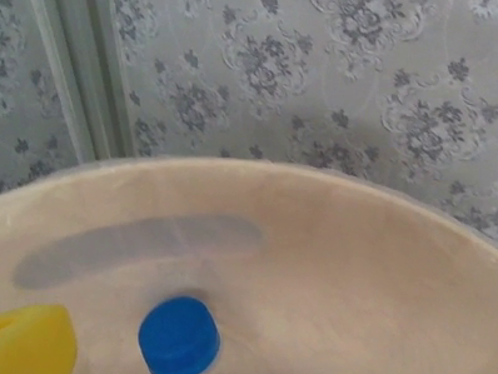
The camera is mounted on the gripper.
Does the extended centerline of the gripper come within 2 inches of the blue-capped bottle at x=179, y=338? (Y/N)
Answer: N
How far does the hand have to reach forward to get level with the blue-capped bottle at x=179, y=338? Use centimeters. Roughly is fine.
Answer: 7 centimeters
